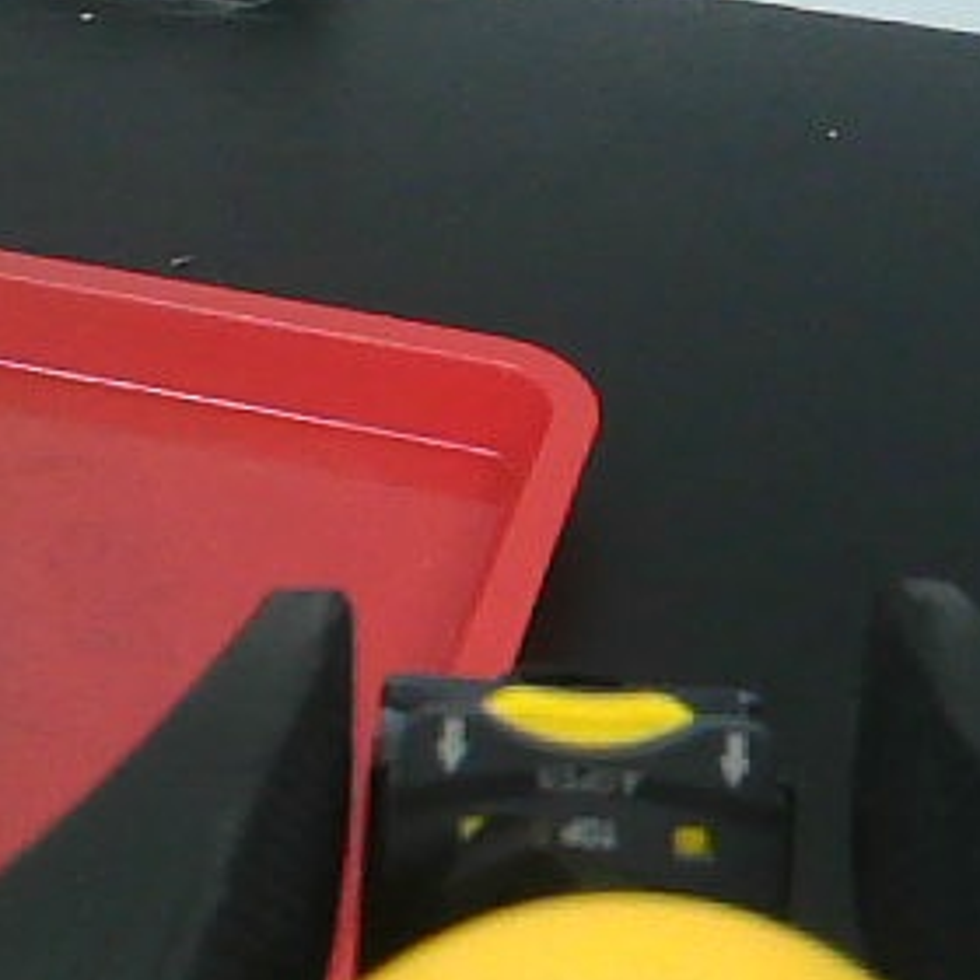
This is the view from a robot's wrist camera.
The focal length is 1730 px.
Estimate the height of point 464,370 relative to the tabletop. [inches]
About 1.1 inches
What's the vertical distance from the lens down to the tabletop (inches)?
About 14.0 inches
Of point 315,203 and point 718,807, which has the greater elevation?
Point 718,807
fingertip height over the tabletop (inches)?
About 10.4 inches
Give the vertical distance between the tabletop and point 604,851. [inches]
About 10.6 inches
